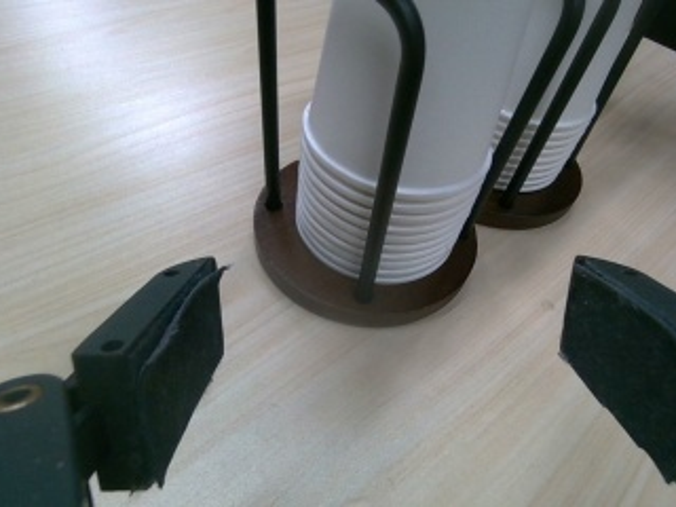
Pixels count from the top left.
### Depth of the cup rack at pixel column 364, row 286 from the viewer?
18.2 centimetres

### Would you say the surface at column 309, row 199 sits under 34 centimetres away from the camera? Answer yes or no.
yes

### From where the camera stands, is the surface at column 324, row 360 or the surface at column 438, row 480 closer?
the surface at column 438, row 480

### Distance of the surface at column 518, row 459 from the lens?
16.5 centimetres

### what is distance of the surface at column 301, row 70 to the camera
33.0 centimetres

